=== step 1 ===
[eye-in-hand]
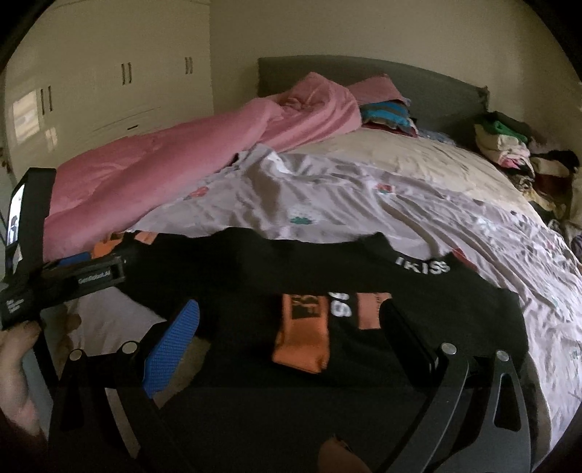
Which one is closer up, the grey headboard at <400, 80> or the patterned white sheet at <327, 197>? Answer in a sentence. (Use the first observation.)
For the grey headboard at <400, 80> versus the patterned white sheet at <327, 197>, closer to the camera is the patterned white sheet.
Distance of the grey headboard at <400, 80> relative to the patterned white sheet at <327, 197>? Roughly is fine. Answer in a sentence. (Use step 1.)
The straight-line distance between the patterned white sheet at <327, 197> and the grey headboard at <400, 80> is 67 in.
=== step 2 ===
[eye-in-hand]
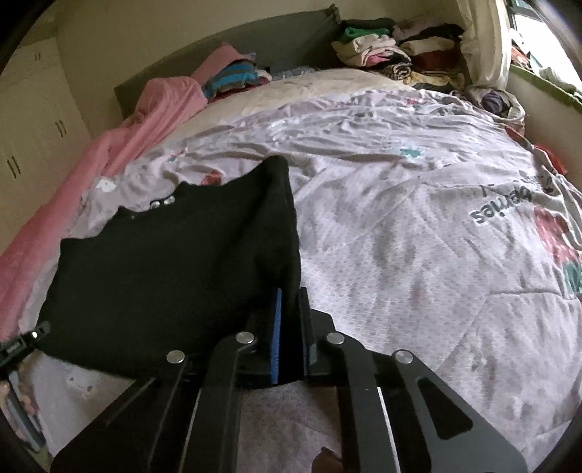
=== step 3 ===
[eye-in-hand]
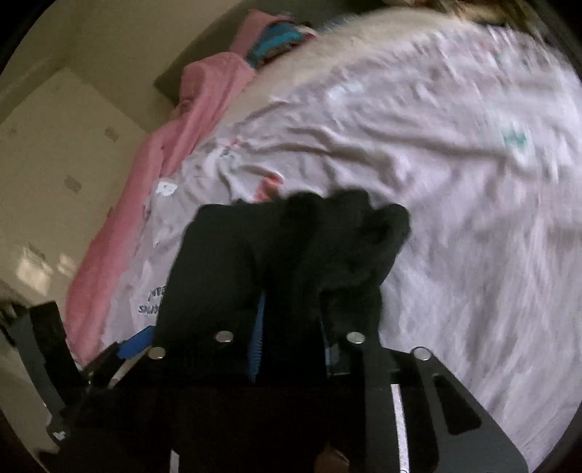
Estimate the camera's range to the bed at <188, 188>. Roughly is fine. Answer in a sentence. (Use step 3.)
The estimated depth of the bed at <188, 188> from the camera is 18 in.
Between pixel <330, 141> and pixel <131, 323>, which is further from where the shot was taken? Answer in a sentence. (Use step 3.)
Of pixel <131, 323> and pixel <330, 141>, the more remote from the camera is pixel <131, 323>.
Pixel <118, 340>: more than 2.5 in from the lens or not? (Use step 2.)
yes
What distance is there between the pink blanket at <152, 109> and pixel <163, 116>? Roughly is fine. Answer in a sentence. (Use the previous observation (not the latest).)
distance from the pink blanket at <152, 109> to pixel <163, 116> is roughly 4 in
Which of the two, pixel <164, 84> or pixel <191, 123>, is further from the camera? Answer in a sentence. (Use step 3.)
In terms of distance to the camera, between pixel <164, 84> and pixel <191, 123> the larger belongs to pixel <164, 84>.
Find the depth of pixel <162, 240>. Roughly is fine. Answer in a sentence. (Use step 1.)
The z-distance from the camera to pixel <162, 240> is 13 in.
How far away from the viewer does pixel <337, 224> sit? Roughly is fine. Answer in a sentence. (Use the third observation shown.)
From where the picture was taken, pixel <337, 224> is about 6 in away.
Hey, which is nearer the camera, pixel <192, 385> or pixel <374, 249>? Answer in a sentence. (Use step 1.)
Depth-wise, of pixel <192, 385> and pixel <374, 249>, the nearer is pixel <192, 385>.
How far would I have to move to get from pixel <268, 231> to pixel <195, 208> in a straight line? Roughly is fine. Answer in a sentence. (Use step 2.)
The real-world distance between pixel <268, 231> and pixel <195, 208> is approximately 4 in.
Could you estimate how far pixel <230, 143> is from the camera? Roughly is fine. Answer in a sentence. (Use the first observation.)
The camera sees pixel <230, 143> at a depth of 23 in.
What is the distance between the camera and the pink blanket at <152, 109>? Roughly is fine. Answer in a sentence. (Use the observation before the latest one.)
The pink blanket at <152, 109> appears at a camera distance of 34 in.
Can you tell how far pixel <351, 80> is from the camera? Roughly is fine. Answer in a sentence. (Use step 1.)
From where the picture was taken, pixel <351, 80> is about 58 in away.
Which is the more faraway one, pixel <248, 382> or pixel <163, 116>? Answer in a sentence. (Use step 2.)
Looking at pixel <248, 382> and pixel <163, 116>, the one further back is pixel <163, 116>.
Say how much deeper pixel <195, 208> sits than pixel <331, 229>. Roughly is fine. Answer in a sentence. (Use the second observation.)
Along the optical axis, pixel <195, 208> is offset behind pixel <331, 229> by 2 in.
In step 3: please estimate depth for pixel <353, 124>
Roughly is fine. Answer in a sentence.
The camera sees pixel <353, 124> at a depth of 10 in.
